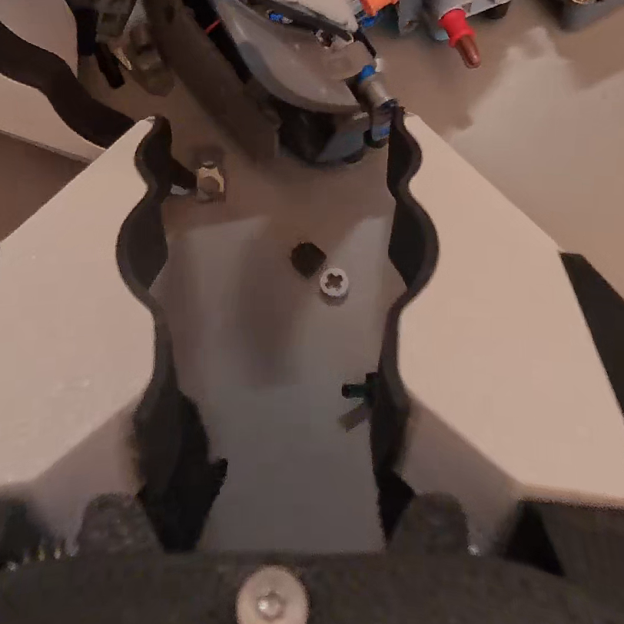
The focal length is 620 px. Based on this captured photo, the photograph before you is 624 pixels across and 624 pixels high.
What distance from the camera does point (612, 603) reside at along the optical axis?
0.062m

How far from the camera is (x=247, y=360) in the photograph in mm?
168

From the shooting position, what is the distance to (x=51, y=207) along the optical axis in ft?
0.317

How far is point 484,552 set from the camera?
3.00 inches

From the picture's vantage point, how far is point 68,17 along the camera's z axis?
0.540ft
